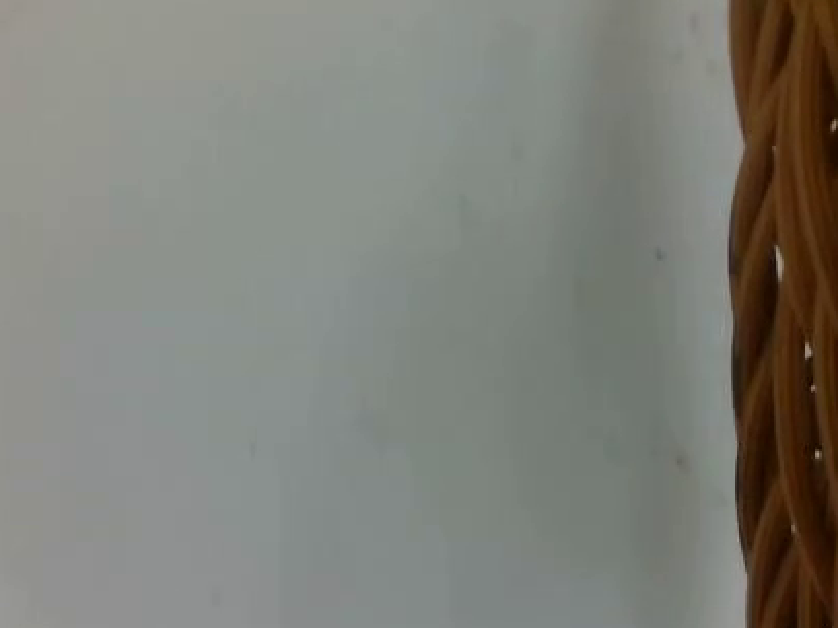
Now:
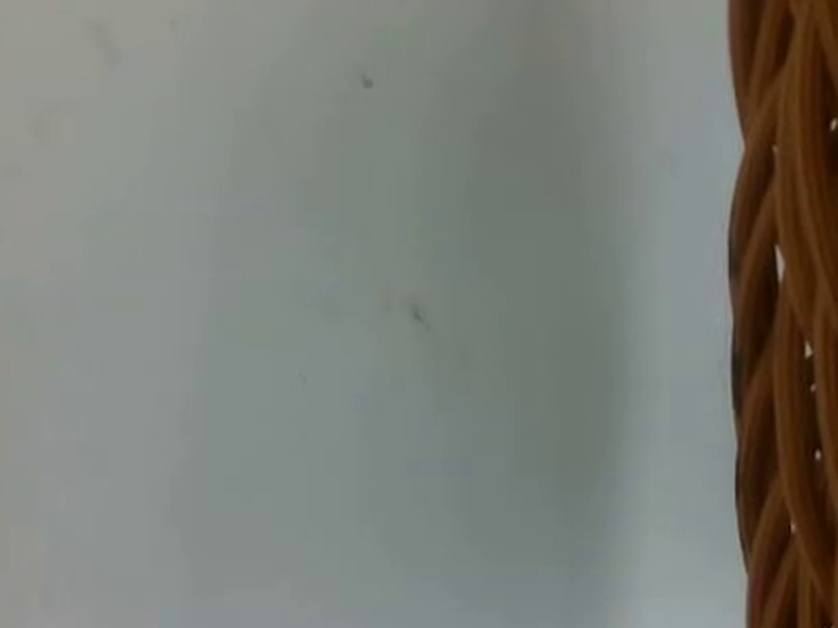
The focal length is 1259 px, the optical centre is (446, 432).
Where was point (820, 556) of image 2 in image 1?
on the gripper
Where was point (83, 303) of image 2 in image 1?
[419, 427]
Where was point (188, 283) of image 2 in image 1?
[500, 420]
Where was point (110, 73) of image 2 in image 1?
[462, 243]
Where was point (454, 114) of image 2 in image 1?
[726, 303]
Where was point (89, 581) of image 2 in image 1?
out of view
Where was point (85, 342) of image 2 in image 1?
[416, 460]
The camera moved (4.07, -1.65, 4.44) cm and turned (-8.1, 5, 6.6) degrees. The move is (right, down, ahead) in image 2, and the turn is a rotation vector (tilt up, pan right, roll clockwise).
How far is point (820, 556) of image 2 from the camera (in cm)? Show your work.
In image 1: it moves with the camera, so can't triangulate
Depth by eye ≈ 11.1 cm
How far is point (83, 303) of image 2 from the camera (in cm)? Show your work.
In image 1: (419, 427)
Lens distortion: small
Corrected for the turn = (419, 427) rotated by (8.1, -5, -6.6) degrees = (297, 257)
Shift in x = 297 − 83 = 214 px
Pixels from centre = 297 − 446 = -149 px
Depth = (focal length × move right − pixels from centre × move ahead) ÷ shift = (1259 × 4.07 − (-149) × 4.44) ÷ 214 = (5124.13 − (-661.56)) ÷ 214 = 5785.69 ÷ 214 = 27.0 cm
